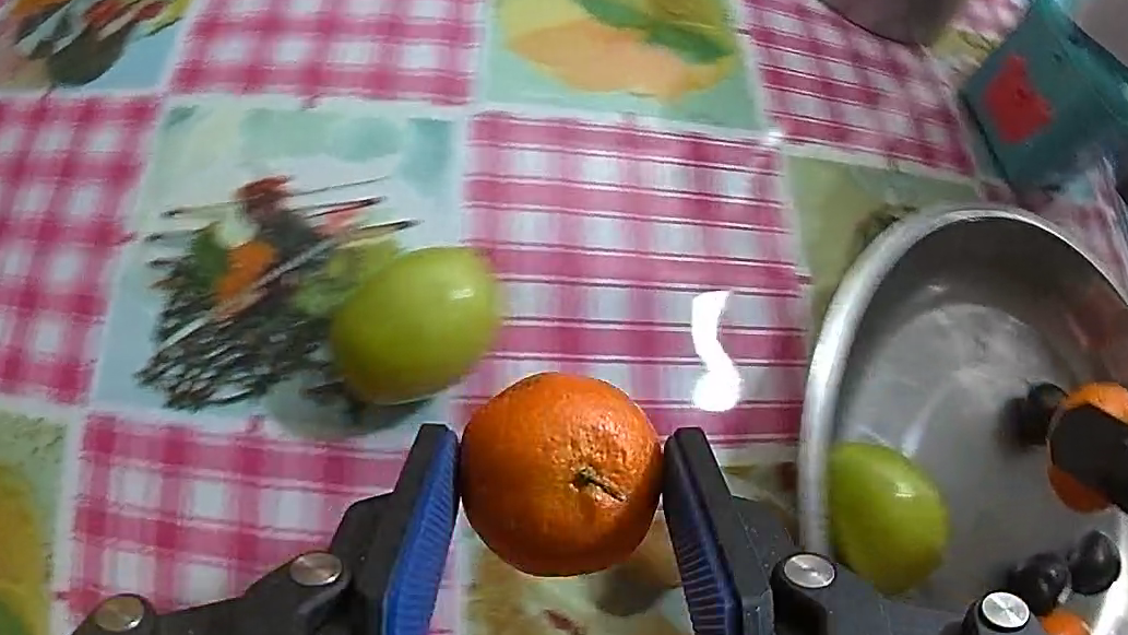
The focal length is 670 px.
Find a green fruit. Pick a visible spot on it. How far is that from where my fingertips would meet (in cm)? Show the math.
Where the fingertips would meet: at (552, 440), depth ≈ 13.1 cm
Green fruit: at (423, 317), depth ≈ 17.5 cm
Forward = object depth − fingertip depth = 17.5 − 13.1 = 4.4 cm
Right of the fingertips ≈ -3.4 cm
Down from the fingertips ≈ -2.1 cm
Distance = √(forward² + right² + down²) = √(4.4² + (-3.4)² + (-2.1)²) = 5.9 cm
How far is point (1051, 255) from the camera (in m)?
0.241
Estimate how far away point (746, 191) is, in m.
0.254
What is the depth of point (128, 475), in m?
0.172
